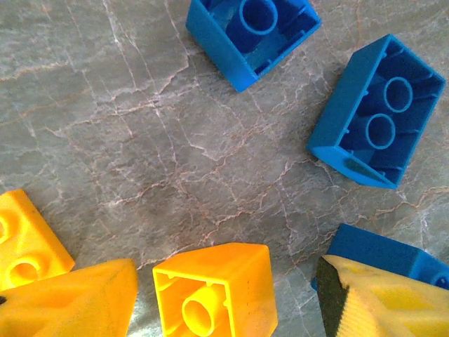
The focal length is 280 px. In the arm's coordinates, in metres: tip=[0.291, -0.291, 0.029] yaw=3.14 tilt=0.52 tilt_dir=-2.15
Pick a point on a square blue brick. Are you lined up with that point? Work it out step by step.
Square blue brick: pixel (252, 31)
Where the gripper would land: (224, 271)
Gap right in the image ≈ 0.008 m
Gap up in the image ≈ 0.078 m
Image right, in the arm's axes = (cos(yaw), sin(yaw)) = (cos(3.14), sin(3.14)) = (-1.000, 0.002)
Image up, in the arm's axes = (-sin(yaw), cos(yaw)) = (-0.002, -1.000)
Move = gap right × image right + gap up × image up = 0.008 × (-1.000, 0.002) + 0.078 × (-0.002, -1.000) = (-0.008, -0.078) m
Target = tip + move = (0.291, -0.291) + (-0.008, -0.078) = (0.283, -0.369) m
Length of the move = √((-0.008)² + (-0.078)²) = 0.078 m
Lined up (within 0.02 m)? 0.078 ≥ 0.02, so no
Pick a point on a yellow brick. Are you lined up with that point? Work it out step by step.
Yellow brick: pixel (214, 291)
Where the gripper would land: (224, 271)
Gap right in the image ≈ -0.005 m
Gap up in the image ≈ -0.004 m
Image right, in the arm's axes = (cos(yaw), sin(yaw)) = (cos(3.14), sin(3.14)) = (-1.000, 0.002)
Image up, in the arm's axes = (-sin(yaw), cos(yaw)) = (-0.002, -1.000)
Move = gap right × image right + gap up × image up = -0.005 × (-1.000, 0.002) + (-0.004) × (-0.002, -1.000) = (0.005, 0.004) m
Target = tip + move = (0.291, -0.291) + (0.005, 0.004) = (0.296, -0.287) m
Length of the move = √(0.005² + 0.004²) = 0.006 m
Lined up (within 0.02 m)? 0.006 < 0.02, so yes
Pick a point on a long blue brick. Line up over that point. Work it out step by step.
Long blue brick: pixel (379, 113)
Where the gripper would land: (224, 271)
Gap right in the image ≈ 0.062 m
Gap up in the image ≈ 0.055 m
Image right, in the arm's axes = (cos(yaw), sin(yaw)) = (cos(3.14), sin(3.14)) = (-1.000, 0.002)
Image up, in the arm's axes = (-sin(yaw), cos(yaw)) = (-0.002, -1.000)
Move = gap right × image right + gap up × image up = 0.062 × (-1.000, 0.002) + 0.055 × (-0.002, -1.000) = (-0.062, -0.055) m
Target = tip + move = (0.291, -0.291) + (-0.062, -0.055) = (0.229, -0.346) m
Length of the move = √((-0.062)² + (-0.055)²) = 0.083 m
Lined up to begin with (within 0.02 m)? 0.083 ≥ 0.02, so no
